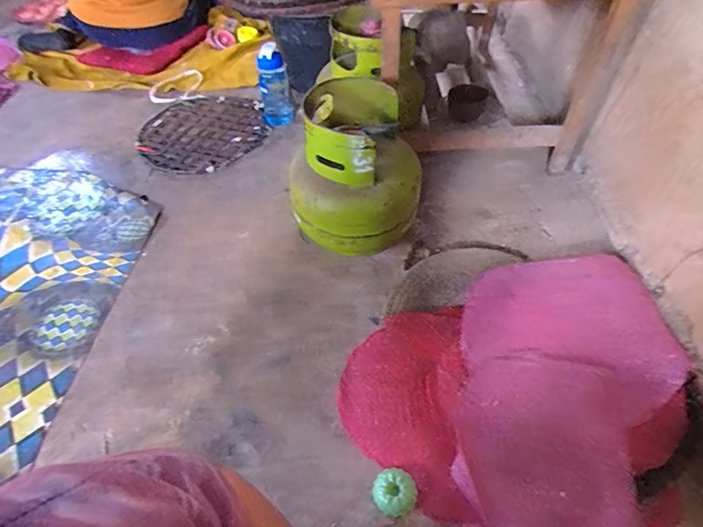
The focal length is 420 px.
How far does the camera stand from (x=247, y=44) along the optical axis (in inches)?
60.83

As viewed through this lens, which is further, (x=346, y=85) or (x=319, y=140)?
(x=346, y=85)

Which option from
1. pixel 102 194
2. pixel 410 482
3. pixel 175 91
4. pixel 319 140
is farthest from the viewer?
pixel 175 91

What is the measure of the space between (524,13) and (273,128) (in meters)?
0.878

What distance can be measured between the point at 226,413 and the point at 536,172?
89.9 centimetres

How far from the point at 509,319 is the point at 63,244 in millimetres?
937

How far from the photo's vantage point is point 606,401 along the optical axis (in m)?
0.658

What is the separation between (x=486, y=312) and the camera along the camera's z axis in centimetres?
77.8

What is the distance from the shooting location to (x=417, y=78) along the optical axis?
115.8 cm

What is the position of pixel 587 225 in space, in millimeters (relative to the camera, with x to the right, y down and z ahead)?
(509, -82, 924)

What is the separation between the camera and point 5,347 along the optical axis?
753 mm

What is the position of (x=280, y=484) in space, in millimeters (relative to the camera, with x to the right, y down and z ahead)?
(-105, 326, 613)

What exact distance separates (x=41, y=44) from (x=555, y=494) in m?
2.097

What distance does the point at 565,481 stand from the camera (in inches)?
23.34

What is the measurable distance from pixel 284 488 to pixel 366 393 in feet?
0.612

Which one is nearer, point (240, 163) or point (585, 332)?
point (585, 332)

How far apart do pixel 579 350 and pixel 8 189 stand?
1304 millimetres

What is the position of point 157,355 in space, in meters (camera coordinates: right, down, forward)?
(-0.345, 0.163, 0.737)

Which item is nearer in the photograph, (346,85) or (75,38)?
(346,85)

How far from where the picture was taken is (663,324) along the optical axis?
0.718m

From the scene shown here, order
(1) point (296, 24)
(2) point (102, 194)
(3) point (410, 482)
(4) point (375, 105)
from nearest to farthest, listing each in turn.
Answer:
(3) point (410, 482) < (4) point (375, 105) < (2) point (102, 194) < (1) point (296, 24)

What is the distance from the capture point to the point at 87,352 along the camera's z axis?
73.8cm

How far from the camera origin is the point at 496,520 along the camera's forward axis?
0.568 metres
